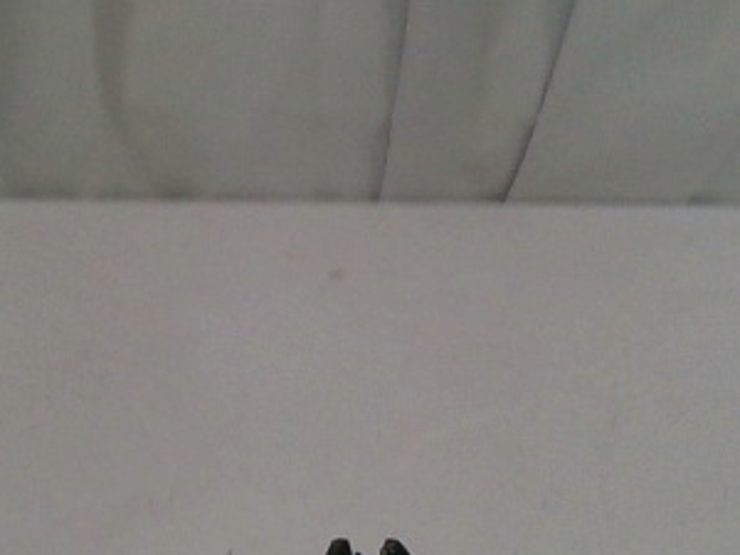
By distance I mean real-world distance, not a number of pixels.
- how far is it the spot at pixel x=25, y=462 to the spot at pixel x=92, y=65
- roughly 24.8 cm
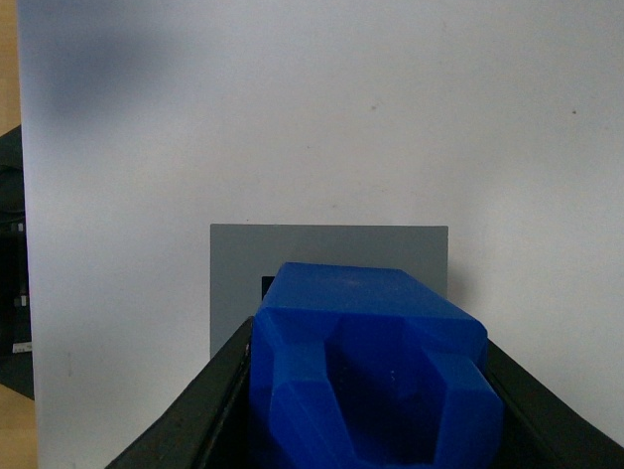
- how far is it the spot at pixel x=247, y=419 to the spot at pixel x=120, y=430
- roughly 19.0 cm
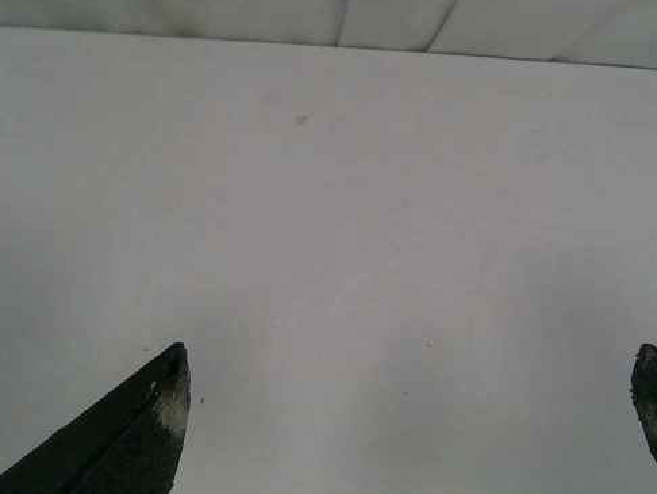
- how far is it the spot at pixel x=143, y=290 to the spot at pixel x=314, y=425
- roughly 11.9 cm
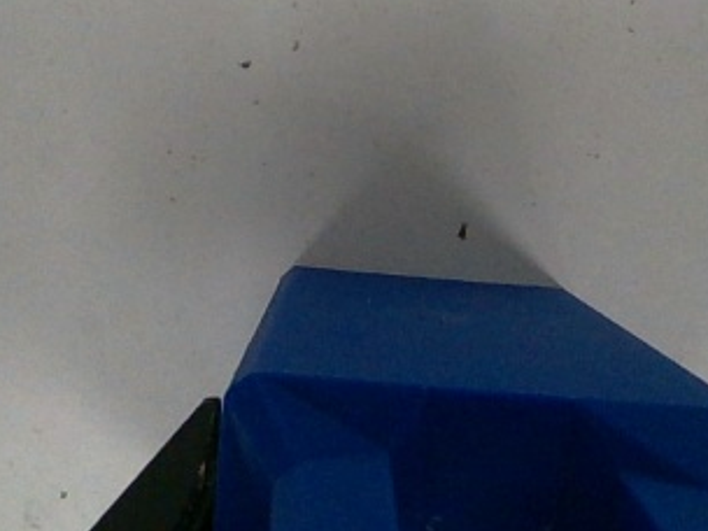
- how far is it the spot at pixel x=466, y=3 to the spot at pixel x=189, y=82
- roughly 4.1 cm
